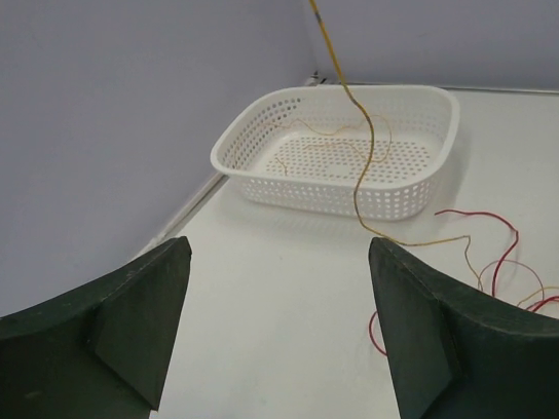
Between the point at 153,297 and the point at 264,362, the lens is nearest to the point at 153,297.
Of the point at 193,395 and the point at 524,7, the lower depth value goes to the point at 193,395.
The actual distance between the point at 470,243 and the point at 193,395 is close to 36.5 centimeters.
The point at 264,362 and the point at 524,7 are 68.2 centimeters apart.
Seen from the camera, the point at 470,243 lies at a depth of 48.0 centimeters.
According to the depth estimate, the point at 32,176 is 50.0 centimeters from the camera.
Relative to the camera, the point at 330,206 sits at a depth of 55.8 centimeters.
